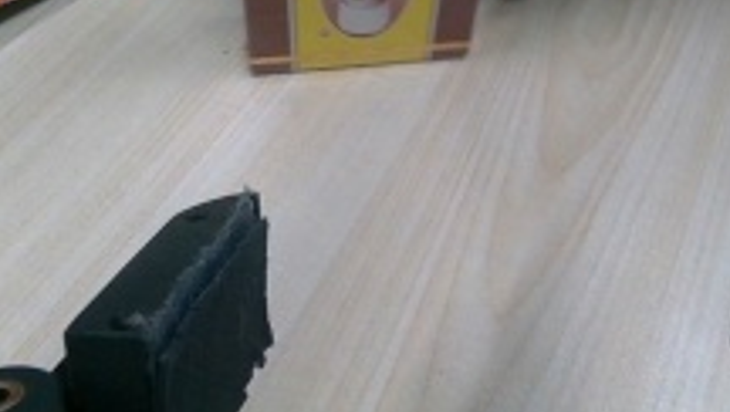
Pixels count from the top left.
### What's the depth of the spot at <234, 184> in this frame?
Looks like 0.175 m.

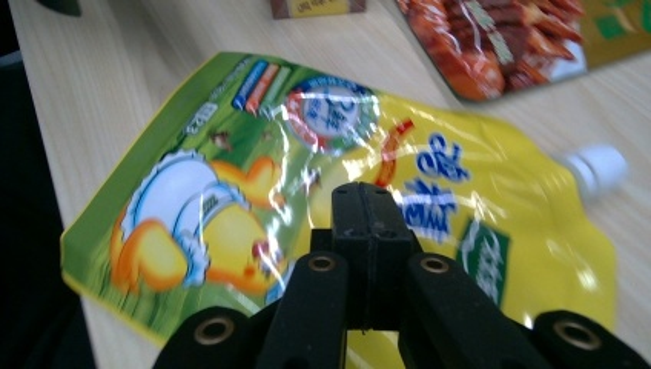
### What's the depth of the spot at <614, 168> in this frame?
Looks like 0.134 m.

